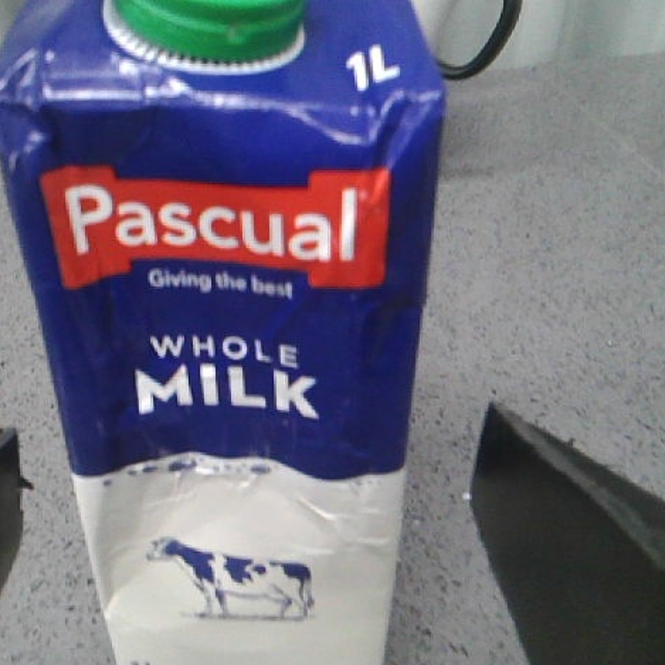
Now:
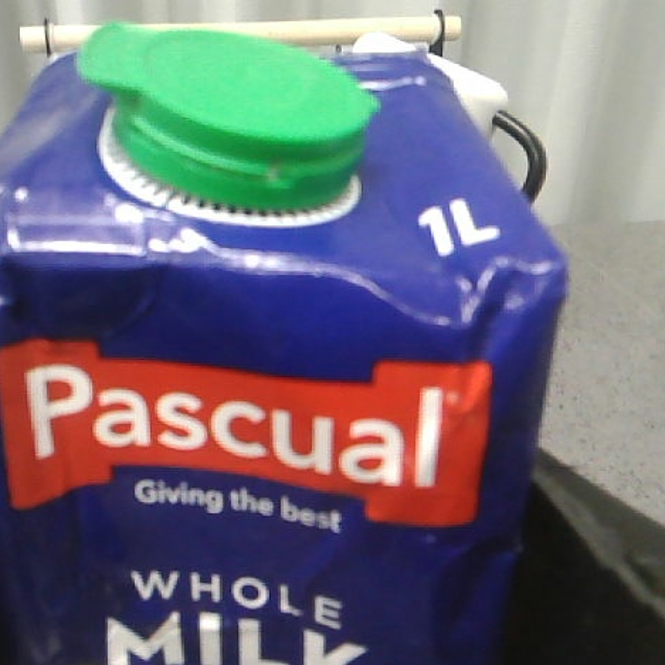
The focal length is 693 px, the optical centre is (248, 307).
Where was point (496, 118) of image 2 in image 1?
out of view
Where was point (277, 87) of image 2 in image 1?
out of view
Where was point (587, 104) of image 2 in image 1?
out of view
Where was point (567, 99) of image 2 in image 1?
out of view
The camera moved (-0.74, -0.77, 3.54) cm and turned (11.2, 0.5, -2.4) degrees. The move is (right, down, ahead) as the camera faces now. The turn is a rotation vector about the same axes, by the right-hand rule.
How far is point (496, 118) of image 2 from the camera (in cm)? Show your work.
Match in image 1: out of view, so can't triangulate
Depth: about 35.1 cm
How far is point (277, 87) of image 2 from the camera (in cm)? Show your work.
Match in image 1: out of view, so can't triangulate
Depth: about 7.5 cm
